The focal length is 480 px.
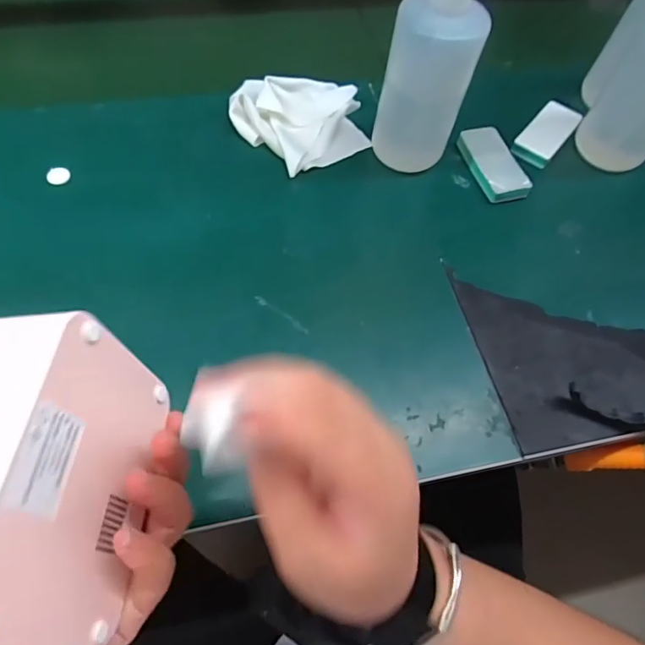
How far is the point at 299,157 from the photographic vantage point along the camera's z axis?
47.5cm

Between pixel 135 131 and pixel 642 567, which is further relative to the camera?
pixel 642 567

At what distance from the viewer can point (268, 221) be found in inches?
17.84

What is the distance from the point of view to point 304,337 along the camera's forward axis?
399mm

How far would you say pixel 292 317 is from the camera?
1.327 feet

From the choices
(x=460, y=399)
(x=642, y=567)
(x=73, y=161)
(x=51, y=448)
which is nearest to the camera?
(x=51, y=448)

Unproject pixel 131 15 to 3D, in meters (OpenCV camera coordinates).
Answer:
(-0.313, -0.503, 0.783)

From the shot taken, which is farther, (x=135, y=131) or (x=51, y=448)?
(x=135, y=131)

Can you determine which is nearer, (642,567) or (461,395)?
(461,395)

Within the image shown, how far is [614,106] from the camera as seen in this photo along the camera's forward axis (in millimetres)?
490

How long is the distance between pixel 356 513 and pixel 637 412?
0.950 feet

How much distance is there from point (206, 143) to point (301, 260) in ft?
0.59

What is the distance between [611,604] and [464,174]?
46.59 inches

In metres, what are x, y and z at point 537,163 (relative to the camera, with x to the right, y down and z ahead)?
(0.226, -0.167, 0.511)

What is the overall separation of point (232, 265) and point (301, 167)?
0.423ft

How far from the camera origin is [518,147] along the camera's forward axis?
516 mm

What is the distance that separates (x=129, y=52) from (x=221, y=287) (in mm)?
645

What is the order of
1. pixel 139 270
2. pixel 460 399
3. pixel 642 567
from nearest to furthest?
pixel 460 399 < pixel 139 270 < pixel 642 567

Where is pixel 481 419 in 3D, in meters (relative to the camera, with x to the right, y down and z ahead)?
(0.123, 0.075, 0.377)

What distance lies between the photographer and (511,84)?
0.59 metres

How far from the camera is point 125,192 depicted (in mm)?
460

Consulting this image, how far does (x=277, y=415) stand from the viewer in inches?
7.30

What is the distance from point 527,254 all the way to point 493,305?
0.11 meters
